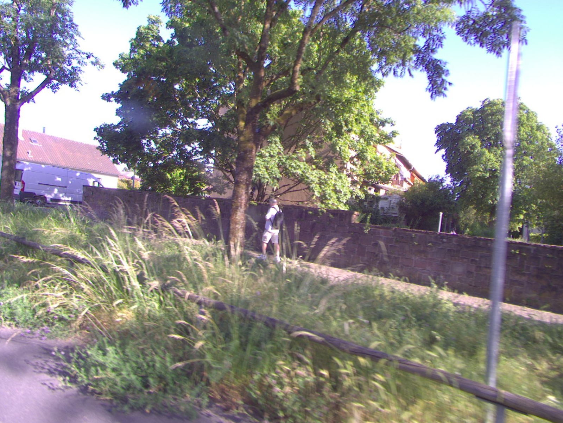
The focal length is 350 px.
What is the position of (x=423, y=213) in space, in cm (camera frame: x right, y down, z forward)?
(721, 8, 1734)

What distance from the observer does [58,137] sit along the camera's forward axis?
36.7 meters

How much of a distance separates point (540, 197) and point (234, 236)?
20.7 meters

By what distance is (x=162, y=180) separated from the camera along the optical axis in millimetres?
17810

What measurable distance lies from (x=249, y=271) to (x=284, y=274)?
1009mm

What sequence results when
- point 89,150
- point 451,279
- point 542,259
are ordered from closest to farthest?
point 542,259
point 451,279
point 89,150

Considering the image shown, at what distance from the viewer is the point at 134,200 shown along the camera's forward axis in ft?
48.5

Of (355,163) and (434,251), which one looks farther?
(355,163)

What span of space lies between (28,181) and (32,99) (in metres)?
11.2

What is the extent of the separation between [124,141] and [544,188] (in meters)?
20.6

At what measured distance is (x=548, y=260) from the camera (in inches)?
280

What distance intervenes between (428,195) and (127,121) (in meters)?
13.7

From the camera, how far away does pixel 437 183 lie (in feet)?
54.7

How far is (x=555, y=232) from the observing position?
57.6 feet

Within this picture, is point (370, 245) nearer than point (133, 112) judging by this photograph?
Yes

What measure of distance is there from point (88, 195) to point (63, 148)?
23211 millimetres

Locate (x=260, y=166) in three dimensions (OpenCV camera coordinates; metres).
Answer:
(-0.59, -1.25, 10.16)

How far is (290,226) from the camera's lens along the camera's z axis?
34.7 ft

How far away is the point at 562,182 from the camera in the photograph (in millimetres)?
17580

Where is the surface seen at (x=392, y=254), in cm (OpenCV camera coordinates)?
(287, 107, 885)

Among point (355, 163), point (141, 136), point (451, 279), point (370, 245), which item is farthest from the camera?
point (355, 163)

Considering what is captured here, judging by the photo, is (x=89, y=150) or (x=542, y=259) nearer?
(x=542, y=259)

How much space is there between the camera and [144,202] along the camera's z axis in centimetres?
1448
